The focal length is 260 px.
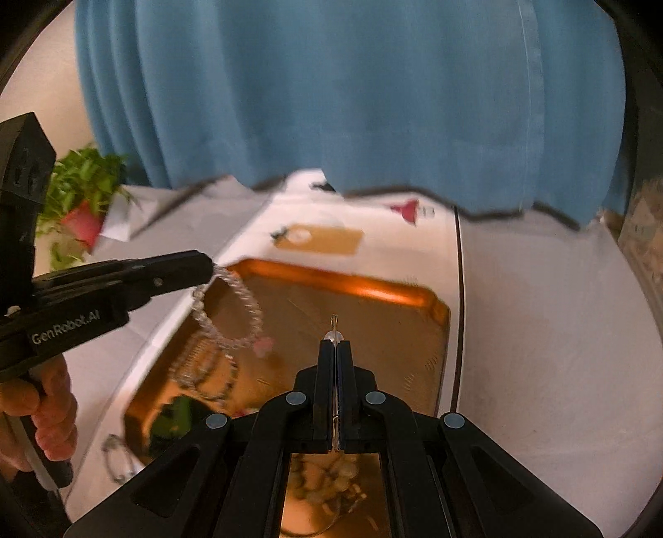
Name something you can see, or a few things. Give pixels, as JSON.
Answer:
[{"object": "bracelet", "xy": [226, 315]}]

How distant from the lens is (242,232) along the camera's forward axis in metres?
0.376

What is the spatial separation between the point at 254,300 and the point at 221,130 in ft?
1.269

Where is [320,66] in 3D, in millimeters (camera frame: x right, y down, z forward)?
(-17, -280, 247)

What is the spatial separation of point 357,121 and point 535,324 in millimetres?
321

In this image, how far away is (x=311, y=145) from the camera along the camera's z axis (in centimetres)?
40.9

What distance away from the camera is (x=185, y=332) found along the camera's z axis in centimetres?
23.2

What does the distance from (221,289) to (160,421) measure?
0.552 feet

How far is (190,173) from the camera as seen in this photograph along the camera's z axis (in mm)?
499

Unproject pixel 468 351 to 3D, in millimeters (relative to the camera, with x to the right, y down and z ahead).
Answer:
(115, 60, 188)

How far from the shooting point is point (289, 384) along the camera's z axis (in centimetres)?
19.3

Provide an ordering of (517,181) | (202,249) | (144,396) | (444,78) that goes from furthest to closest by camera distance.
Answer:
(202,249), (517,181), (444,78), (144,396)

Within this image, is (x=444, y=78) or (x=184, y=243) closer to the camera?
(x=444, y=78)

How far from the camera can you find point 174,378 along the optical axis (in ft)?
0.662

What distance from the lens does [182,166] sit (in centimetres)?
47.6

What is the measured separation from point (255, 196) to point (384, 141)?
269 millimetres

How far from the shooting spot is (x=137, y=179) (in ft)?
1.672

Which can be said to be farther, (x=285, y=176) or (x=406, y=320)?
(x=285, y=176)
